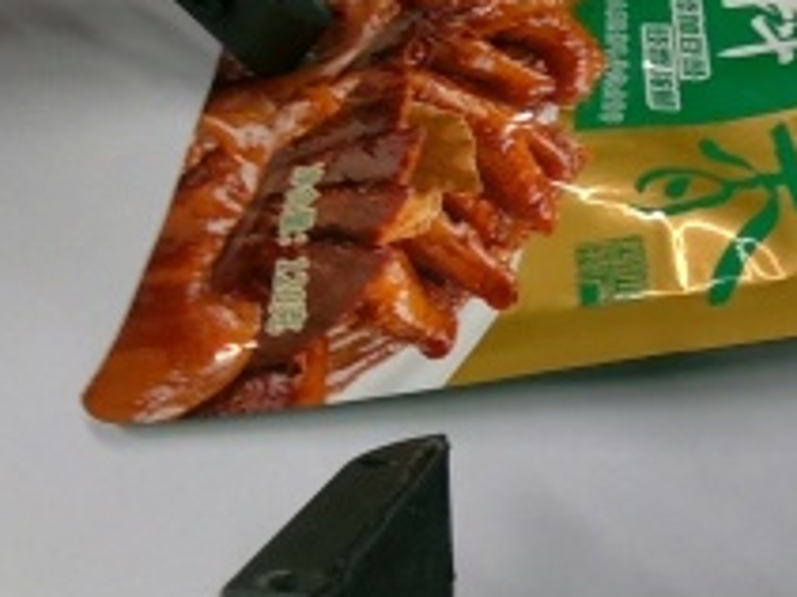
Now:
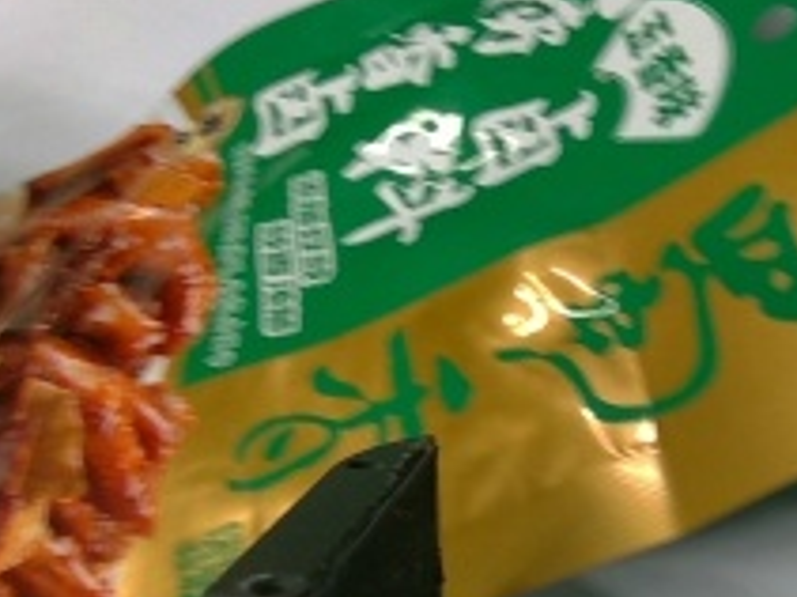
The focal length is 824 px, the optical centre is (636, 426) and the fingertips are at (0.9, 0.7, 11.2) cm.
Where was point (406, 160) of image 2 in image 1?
[775, 3]
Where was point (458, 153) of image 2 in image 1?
out of view
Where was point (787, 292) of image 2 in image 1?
out of view
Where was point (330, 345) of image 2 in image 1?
[714, 126]
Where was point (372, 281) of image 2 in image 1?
[747, 87]
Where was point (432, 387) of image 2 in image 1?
out of view
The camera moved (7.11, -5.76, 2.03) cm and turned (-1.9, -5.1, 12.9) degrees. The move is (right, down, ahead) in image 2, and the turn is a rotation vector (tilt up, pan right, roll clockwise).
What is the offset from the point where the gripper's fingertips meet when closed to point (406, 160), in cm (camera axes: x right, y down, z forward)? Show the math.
Same point in image 1: (775, 3)
Lens distortion: small
With the camera's turn undone = (775, 3) rotated by (1.9, 5.1, -12.9) degrees = (749, -68)
Parallax in x = 749 - 406 = 343 px
Pixels from centre = 749 - 636 = 113 px
Depth = (focal length * move right - pixels from centre * move ahead) / parallax = (824 * 7.11 - 113 * 2.03) / 343 = (5858.64 - 229.39) / 343 = 5629.25 / 343 = 16.4 cm
Right of the camera = (x - centre x) * depth / focal length = (406 - 636) * 16.4 / 824 = -4.6 cm
Down from the camera = (y - centre y) * depth / focal length = (160 - 426) * 16.4 / 824 = -5.3 cm
Offset = (right, down, depth) - fingertips = (-4.6, -5.3, 16.4) - (0.9, 0.7, 11.2) = (-5.5, -6.0, 5.2) cm
Between the fingers? no
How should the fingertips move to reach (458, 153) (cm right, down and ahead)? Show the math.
Same point in image 1: out of view, so can't triangulate
Estimated depth ≈ 16.1 cm
Right of the camera = (x - centre x) * depth / focal length = (458 - 636) * 16.1 / 824 = -3.5 cm
Down from the camera = (y - centre y) * depth / focal length = (153 - 426) * 16.1 / 824 = -5.3 cm
Offset = (right, down, depth) - fingertips = (-3.5, -5.3, 16.1) - (0.9, 0.7, 11.2) = (-4.4, -6.0, 4.9) cm
Between the fingers? no
